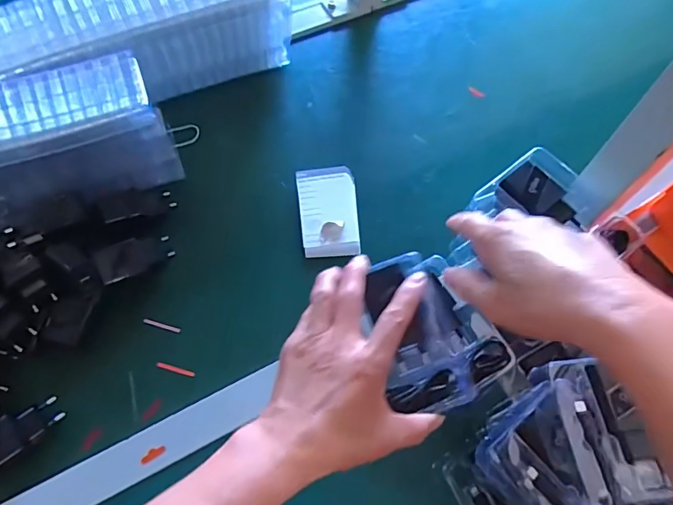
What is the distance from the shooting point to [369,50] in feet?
2.211

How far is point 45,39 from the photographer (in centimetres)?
48.0

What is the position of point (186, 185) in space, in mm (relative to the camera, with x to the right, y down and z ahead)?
(-180, -81, 566)

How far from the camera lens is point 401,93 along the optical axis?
641 millimetres

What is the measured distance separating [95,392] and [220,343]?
0.406 ft

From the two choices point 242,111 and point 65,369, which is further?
point 242,111

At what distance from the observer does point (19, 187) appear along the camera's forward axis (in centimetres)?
50.1

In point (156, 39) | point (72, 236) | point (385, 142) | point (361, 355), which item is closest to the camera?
point (361, 355)

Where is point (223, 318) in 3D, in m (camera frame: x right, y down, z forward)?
(-0.119, 0.069, 0.500)

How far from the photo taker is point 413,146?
1.961 feet

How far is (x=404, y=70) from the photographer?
0.656m

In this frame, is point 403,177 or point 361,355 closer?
point 361,355

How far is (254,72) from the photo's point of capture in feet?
2.072

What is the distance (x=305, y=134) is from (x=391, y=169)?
119 mm

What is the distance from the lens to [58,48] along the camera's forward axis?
0.489 m

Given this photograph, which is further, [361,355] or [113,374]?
[113,374]

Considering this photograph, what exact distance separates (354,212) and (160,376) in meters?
0.270

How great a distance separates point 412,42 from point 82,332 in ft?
1.847

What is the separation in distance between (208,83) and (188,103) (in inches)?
1.44

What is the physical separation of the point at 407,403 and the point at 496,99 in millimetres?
431

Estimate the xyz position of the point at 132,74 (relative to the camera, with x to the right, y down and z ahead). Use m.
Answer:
(-0.209, -0.182, 0.482)

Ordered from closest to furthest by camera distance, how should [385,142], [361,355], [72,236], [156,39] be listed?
[361,355] < [72,236] < [156,39] < [385,142]

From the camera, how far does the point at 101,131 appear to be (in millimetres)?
463
